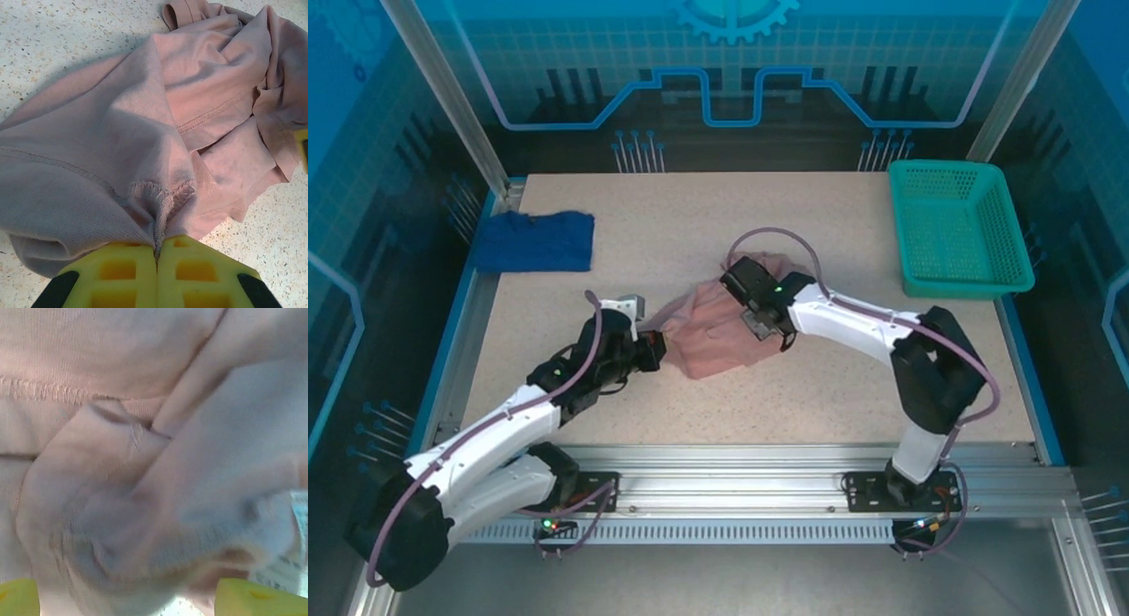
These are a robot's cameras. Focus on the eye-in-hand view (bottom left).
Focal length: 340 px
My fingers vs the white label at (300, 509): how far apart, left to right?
5.6 cm to the right

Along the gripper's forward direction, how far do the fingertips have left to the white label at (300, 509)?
about 2.3 cm

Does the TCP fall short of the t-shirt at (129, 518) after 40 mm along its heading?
no

